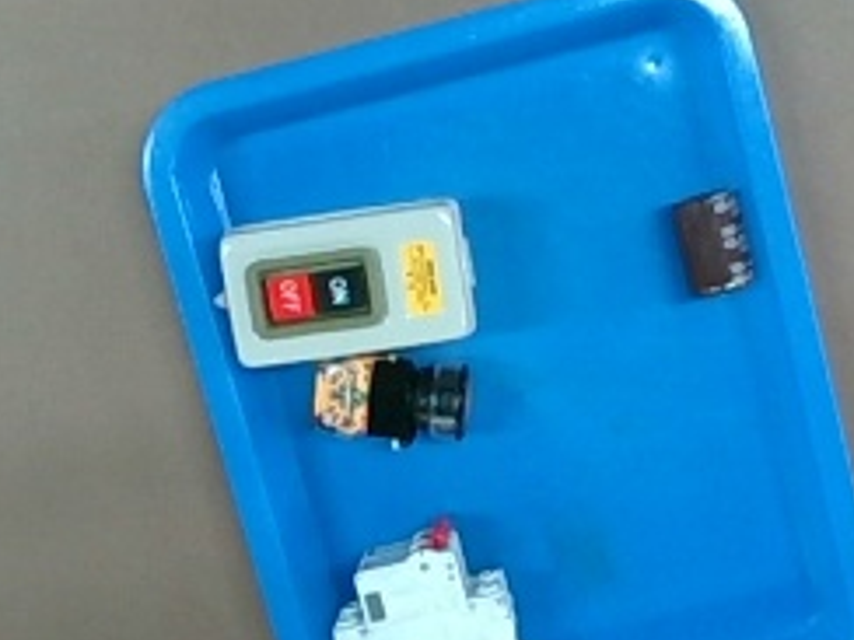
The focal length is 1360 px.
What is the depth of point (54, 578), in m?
0.63
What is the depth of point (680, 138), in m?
0.60
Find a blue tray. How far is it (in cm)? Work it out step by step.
Position in the image: (656, 477)
Edges: (225, 467), (815, 314)
Apparent size = sqrt((815 - 225)^2 + (467 - 314)^2) = 610 px
Real size: about 26.3 cm
Depth = focal length * real size / apparent size = 1360 * 26.3 / 610 = 58.6 cm
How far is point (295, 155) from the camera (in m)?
0.60
